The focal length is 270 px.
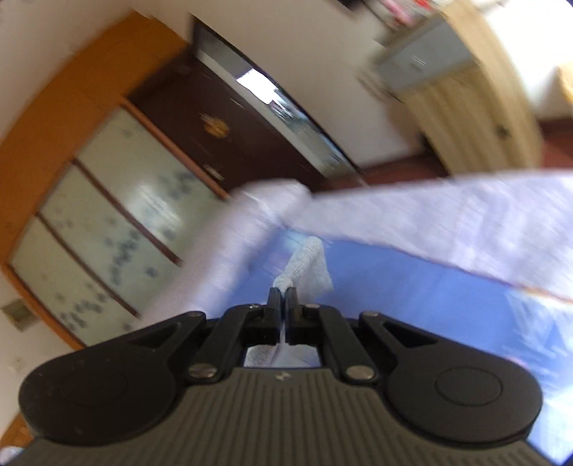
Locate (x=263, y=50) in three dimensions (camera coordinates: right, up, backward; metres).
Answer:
(-0.156, 1.376, -1.667)

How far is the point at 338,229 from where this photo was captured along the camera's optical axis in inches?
25.85

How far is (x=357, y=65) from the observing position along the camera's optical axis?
1282 mm

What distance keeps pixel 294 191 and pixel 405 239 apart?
2.061 feet

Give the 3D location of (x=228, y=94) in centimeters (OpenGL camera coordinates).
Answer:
(-58.8, 147.2, -251.1)

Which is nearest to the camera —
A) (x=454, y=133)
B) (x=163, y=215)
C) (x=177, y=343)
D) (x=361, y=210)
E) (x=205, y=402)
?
(x=205, y=402)

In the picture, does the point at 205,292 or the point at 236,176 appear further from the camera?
the point at 236,176

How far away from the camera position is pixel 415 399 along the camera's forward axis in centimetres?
4.4

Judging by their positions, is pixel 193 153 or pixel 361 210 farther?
pixel 193 153

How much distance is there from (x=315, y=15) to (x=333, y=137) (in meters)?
1.09

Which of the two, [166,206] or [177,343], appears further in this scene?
[166,206]

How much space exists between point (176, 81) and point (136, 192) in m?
1.23

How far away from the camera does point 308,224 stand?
0.82m

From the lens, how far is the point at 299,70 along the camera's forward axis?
5.442ft

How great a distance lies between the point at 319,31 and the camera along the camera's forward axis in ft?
4.01

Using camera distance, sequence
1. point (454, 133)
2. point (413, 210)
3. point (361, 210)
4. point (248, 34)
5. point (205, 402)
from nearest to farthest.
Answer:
point (205, 402)
point (413, 210)
point (361, 210)
point (454, 133)
point (248, 34)

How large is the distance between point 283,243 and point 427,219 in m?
0.52

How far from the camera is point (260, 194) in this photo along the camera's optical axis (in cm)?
102.6

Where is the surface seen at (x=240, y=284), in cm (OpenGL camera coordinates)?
(-15.4, -17.6, -91.1)

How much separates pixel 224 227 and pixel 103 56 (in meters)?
2.41

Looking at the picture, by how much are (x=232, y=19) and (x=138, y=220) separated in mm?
1804

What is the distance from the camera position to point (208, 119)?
2.43 meters

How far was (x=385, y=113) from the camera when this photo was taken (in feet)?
4.82
